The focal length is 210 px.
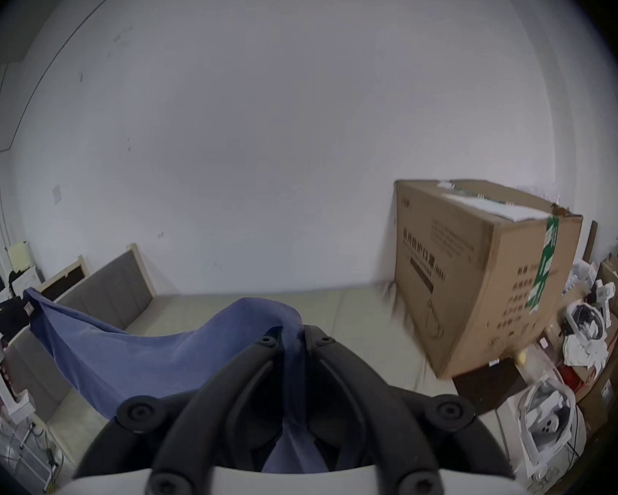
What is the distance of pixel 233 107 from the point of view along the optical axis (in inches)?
29.44

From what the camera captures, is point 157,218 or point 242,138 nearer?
point 242,138

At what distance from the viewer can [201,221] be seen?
0.963 metres

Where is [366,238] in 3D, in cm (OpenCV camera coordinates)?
(27.3, -4.4, 96.9)

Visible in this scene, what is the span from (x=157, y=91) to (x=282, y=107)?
71.4 centimetres

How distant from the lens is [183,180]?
0.880m

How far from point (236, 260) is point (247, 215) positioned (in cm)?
25.7

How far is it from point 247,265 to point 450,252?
0.907 m

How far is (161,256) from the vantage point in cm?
105.2

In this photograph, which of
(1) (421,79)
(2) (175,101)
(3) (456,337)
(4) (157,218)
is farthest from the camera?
(4) (157,218)

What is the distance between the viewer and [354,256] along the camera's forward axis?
100.8 cm

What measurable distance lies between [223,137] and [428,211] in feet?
2.891

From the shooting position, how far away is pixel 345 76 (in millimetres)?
683

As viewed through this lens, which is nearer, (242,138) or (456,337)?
(456,337)

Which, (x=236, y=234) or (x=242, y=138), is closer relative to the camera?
(x=242, y=138)

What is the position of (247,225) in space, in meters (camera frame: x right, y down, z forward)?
(-0.294, -0.105, 0.967)

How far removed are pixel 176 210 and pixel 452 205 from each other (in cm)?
117.7

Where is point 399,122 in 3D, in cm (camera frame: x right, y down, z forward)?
(40.5, -53.7, 75.0)

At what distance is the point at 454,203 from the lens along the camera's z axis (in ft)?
1.443

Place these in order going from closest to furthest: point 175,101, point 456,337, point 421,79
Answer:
point 456,337 → point 421,79 → point 175,101

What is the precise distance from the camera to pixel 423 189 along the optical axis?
25.09 inches

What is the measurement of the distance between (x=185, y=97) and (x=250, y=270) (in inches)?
37.90

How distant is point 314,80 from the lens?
69.7cm
